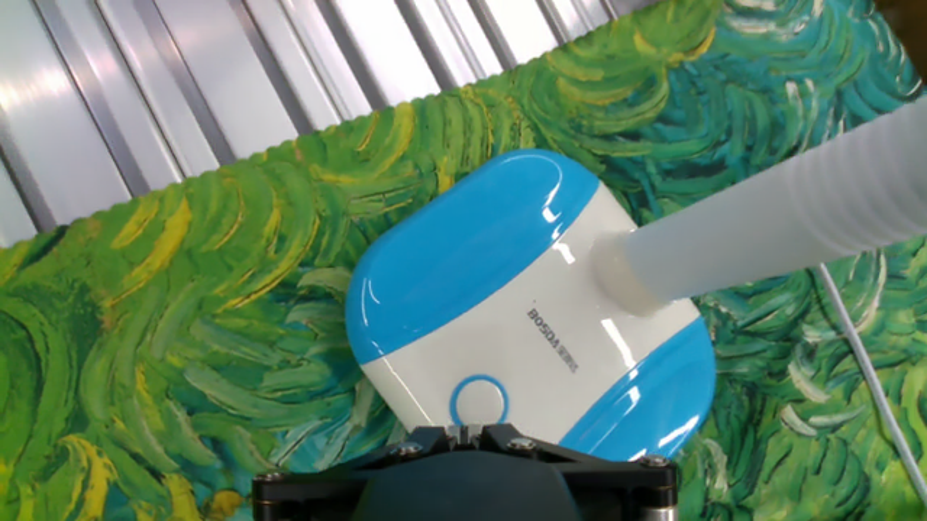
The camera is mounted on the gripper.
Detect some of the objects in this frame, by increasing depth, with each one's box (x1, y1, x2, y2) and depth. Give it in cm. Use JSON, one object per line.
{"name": "green patterned mat", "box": [0, 0, 927, 520], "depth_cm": 28.0}
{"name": "blue and white lamp", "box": [346, 101, 927, 460], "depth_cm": 30.4}

